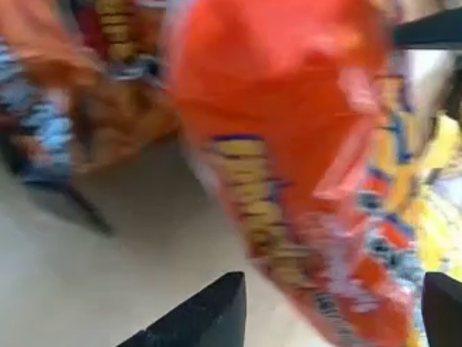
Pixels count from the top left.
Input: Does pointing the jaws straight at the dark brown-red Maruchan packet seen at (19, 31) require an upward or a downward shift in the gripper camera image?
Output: I'd say up.
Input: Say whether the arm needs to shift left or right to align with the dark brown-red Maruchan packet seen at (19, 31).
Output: Pretty sure it's left.
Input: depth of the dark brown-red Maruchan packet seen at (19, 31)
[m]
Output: The depth is 0.087m.
